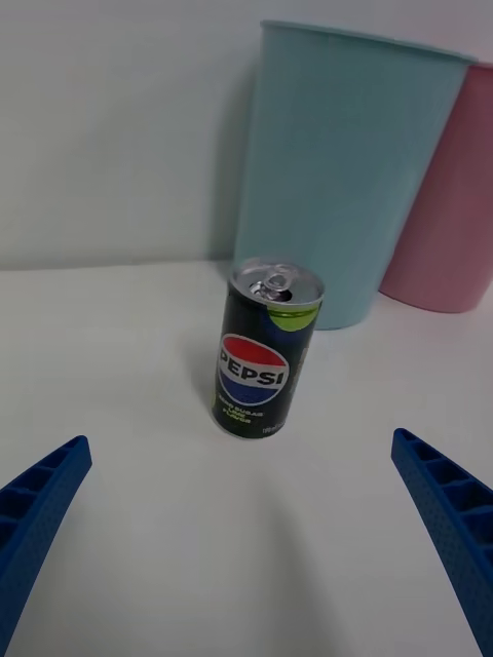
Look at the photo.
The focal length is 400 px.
**Question:** Of the pink bin at [447, 206] and the dark aluminum can at [262, 354], which one is farther from the camera? Use a full sentence.
**Answer:** Out of the dark aluminum can at [262, 354] and the pink bin at [447, 206], the one further from the camera is the pink bin.

**Question:** Looking at this photo, what's the depth of the point at [60, 287]? Tell me briefly.
**Answer:** The depth at the point at [60, 287] is 37.1 centimeters.

**Question:** Which has more distance from the camera: the light blue bin at [343, 163] or the point at [150, 280]? Use a full sentence.
**Answer:** From the camera's viewpoint, the farther of the point at [150, 280] and the light blue bin at [343, 163] is the point at [150, 280].

**Question:** Compute the depth of the point at [365, 592] in camera coordinates. Use a full sentence.
**Answer:** From the lens, the point at [365, 592] is about 18.5 centimeters away.

**Question:** Which lies at the greater depth: the point at [114, 111] or the point at [204, 567]? Use a full sentence.
**Answer:** As for the point at [114, 111] and the point at [204, 567], the farther away is the point at [114, 111].

